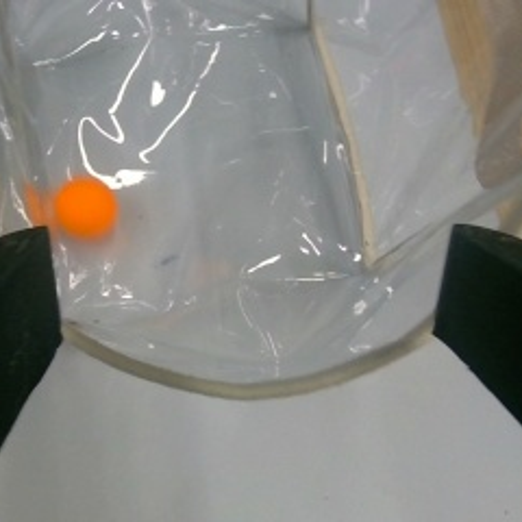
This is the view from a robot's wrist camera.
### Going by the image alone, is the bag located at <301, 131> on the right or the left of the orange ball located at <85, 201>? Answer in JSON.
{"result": "right"}

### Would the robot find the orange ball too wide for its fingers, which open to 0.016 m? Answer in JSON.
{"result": true}

